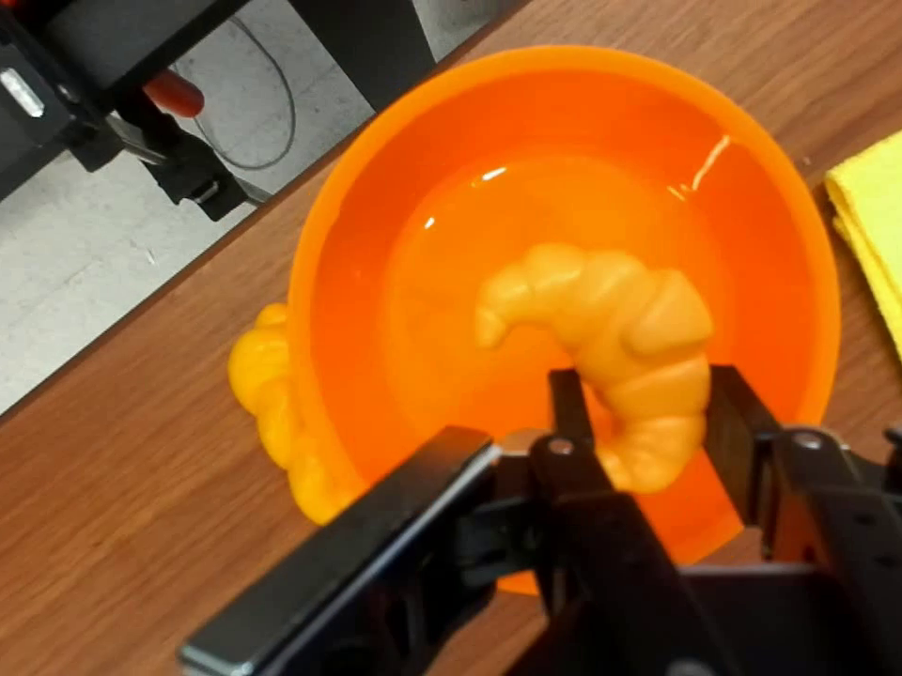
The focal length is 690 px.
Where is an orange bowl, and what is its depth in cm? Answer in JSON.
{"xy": [562, 144], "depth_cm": 22.9}
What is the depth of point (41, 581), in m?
0.244
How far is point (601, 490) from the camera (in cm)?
10.6
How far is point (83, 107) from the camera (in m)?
0.251
